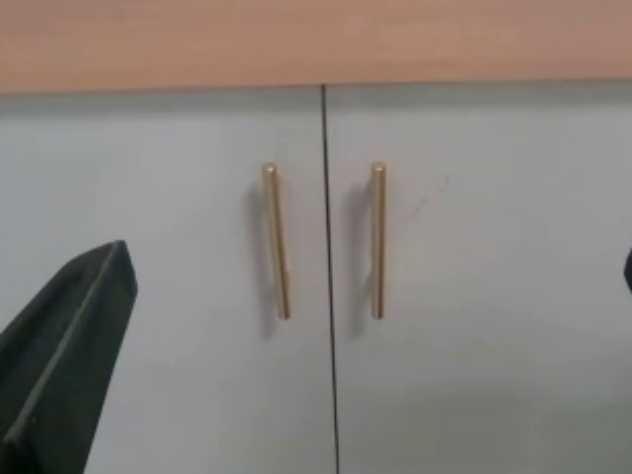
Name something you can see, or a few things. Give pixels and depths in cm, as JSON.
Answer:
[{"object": "cabinet doors", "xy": [345, 362], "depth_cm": 65.0}]

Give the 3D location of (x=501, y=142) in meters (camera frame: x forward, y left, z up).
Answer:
(0.516, -0.145, 0.072)

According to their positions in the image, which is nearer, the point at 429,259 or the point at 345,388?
the point at 429,259

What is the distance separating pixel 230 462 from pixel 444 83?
1.587ft

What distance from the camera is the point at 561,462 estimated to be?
734 millimetres

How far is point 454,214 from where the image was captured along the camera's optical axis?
0.55 metres

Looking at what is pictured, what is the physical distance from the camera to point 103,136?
0.52 meters

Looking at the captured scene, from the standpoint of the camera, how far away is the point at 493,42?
0.50m

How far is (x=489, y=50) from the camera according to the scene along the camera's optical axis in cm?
49.2

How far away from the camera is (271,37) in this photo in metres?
0.53

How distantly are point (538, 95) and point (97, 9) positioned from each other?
388 mm

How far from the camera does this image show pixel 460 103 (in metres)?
0.50

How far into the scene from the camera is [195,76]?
1.589ft

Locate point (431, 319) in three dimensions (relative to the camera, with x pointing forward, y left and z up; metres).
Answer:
(0.616, -0.109, -0.079)

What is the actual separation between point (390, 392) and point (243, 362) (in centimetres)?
15.6

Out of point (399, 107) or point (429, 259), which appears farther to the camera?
point (429, 259)

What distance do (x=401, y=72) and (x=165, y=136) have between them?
7.24 inches

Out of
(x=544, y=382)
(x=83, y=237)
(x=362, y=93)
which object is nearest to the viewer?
(x=362, y=93)
